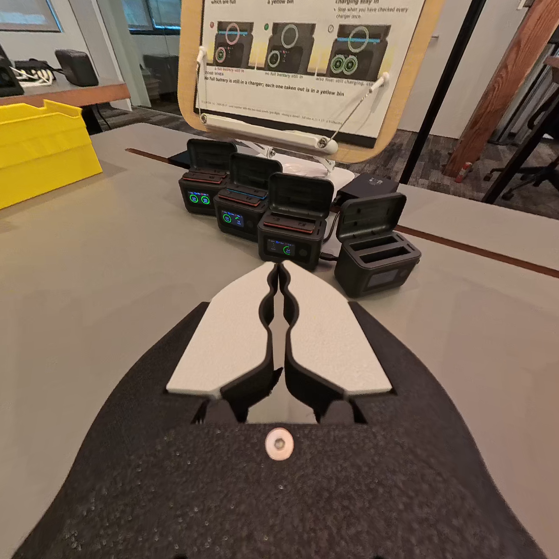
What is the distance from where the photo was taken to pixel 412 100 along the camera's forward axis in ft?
9.795

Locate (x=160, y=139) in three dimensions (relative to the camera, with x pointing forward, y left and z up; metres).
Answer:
(0.599, 0.304, 0.356)

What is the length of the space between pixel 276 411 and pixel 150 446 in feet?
0.494

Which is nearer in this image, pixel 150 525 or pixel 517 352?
pixel 150 525

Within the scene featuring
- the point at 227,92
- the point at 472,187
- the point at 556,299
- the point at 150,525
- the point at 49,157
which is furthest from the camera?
the point at 472,187

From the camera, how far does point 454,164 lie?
2.090 metres

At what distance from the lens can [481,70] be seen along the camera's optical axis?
8.360 feet

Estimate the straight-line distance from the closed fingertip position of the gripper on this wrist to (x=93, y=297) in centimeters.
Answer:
22.8

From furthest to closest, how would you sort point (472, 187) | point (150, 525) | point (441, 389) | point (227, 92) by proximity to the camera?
point (472, 187) > point (227, 92) > point (441, 389) > point (150, 525)

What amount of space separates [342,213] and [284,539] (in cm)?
23.3

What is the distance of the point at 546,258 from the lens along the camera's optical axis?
323 mm

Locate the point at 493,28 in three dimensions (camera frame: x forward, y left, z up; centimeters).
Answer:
(234.6, -213.6, 250.6)

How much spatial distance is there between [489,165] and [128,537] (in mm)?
3459

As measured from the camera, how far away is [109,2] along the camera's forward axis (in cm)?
279.1

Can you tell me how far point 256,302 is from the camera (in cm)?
9.6

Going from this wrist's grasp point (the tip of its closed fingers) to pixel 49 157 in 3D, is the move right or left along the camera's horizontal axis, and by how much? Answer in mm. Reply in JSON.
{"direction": "left", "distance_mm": 372}

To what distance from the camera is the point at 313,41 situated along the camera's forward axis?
28.5cm

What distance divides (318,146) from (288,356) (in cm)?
30.0

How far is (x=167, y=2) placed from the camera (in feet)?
11.926

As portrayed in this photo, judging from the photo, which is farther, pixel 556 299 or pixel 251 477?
pixel 556 299

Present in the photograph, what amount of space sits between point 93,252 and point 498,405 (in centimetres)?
45.1

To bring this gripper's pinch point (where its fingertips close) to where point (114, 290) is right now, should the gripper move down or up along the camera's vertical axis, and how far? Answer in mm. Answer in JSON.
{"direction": "down", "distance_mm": 21}

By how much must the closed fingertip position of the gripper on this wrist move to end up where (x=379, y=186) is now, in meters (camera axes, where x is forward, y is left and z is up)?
(0.258, -0.171, 0.151)

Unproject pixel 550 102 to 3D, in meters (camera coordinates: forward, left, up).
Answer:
(1.609, -1.861, 1.215)

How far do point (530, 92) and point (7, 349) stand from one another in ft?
14.717

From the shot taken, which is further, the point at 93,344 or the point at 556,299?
the point at 556,299

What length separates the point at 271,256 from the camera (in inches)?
11.31
